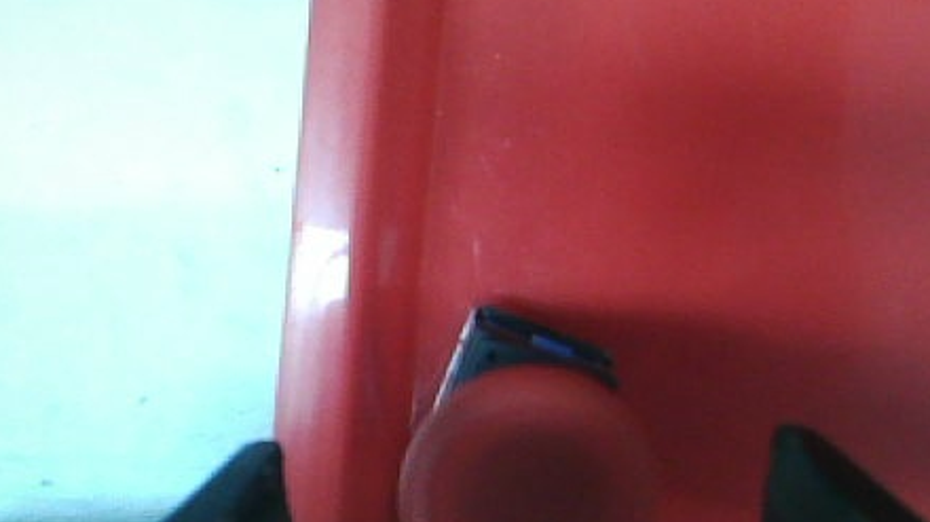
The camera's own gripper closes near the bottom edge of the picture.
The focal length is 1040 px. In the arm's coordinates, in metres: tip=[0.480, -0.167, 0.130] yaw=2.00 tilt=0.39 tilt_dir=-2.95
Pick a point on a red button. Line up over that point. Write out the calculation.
Red button: pixel (529, 506)
Going straight down, the gripper lands at: (532, 467)
Gap right in the image ≈ 0.000 m
Gap up in the image ≈ -0.005 m
Image right, in the arm's axes = (cos(yaw), sin(yaw)) = (cos(2.00), sin(2.00)) = (-0.416, 0.909)
Image up, in the arm's axes = (-sin(yaw), cos(yaw)) = (-0.909, -0.416)
Move = gap right * image right + gap up * image up = 0.000 * (-0.416, 0.909) + (-0.005) * (-0.909, -0.416) = (0.005, 0.002) m
Target = tip + move = (0.480, -0.167) + (0.005, 0.002) = (0.485, -0.165) m
Length of the move = sqrt(0.005^2 + 0.002^2) = 0.005 m
Already lined up (within 0.02 m)? 0.005 < 0.02, so yes
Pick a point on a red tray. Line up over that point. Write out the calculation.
Red tray: pixel (871, 129)
Going straight down, the gripper lands at: (532, 467)
Gap right in the image ≈ 0.080 m
Gap up in the image ≈ 0.055 m
Image right, in the arm's axes = (cos(yaw), sin(yaw)) = (cos(2.00), sin(2.00)) = (-0.416, 0.909)
Image up, in the arm's axes = (-sin(yaw), cos(yaw)) = (-0.909, -0.416)
Move = gap right * image right + gap up * image up = 0.080 * (-0.416, 0.909) + 0.055 * (-0.909, -0.416) = (-0.083, 0.050) m
Target = tip + move = (0.480, -0.167) + (-0.083, 0.050) = (0.397, -0.117) m
Length of the move = sqrt((-0.083)^2 + 0.050^2) = 0.097 m
Already lined up (within 0.02 m)? 0.097 >= 0.02, so no
